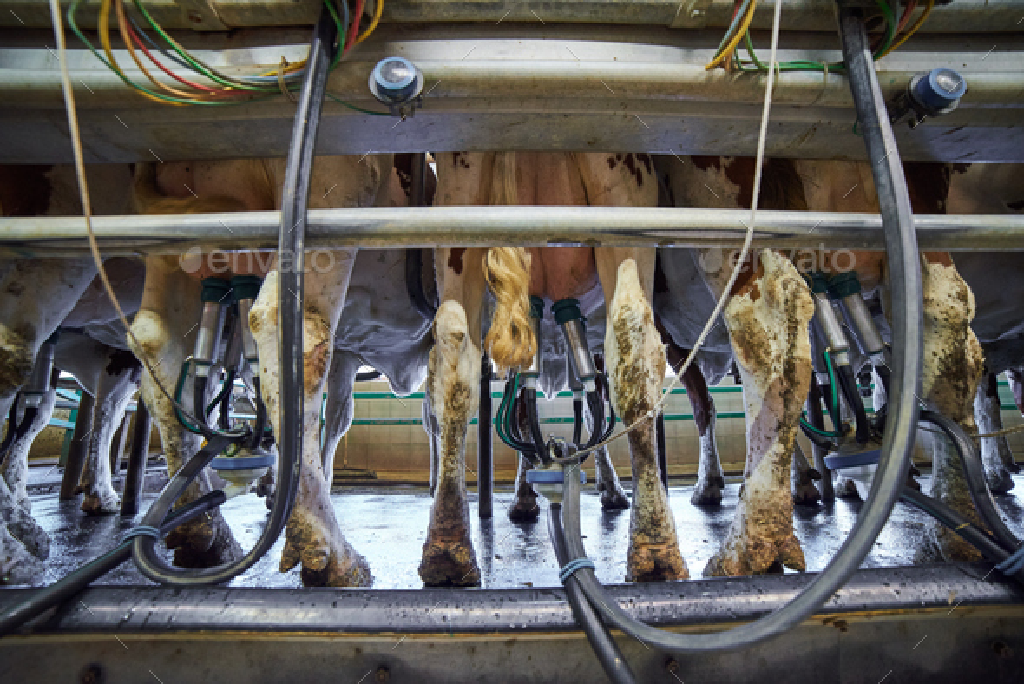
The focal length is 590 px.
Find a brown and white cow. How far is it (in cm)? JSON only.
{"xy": [518, 337], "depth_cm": 110.8}
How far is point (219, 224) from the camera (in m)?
0.77
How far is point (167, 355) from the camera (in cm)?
119.2
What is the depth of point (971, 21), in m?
0.85
